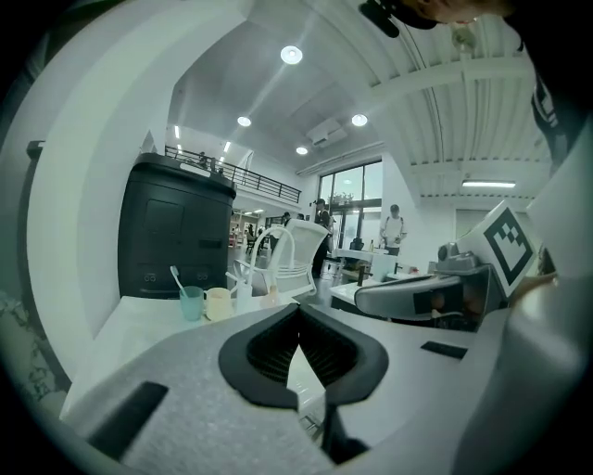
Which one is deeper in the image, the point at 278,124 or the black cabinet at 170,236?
The point at 278,124
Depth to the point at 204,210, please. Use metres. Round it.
0.56m
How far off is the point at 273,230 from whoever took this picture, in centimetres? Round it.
54cm
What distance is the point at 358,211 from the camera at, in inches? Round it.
209in
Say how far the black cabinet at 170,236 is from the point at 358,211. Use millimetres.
5770mm
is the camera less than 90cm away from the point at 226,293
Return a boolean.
True
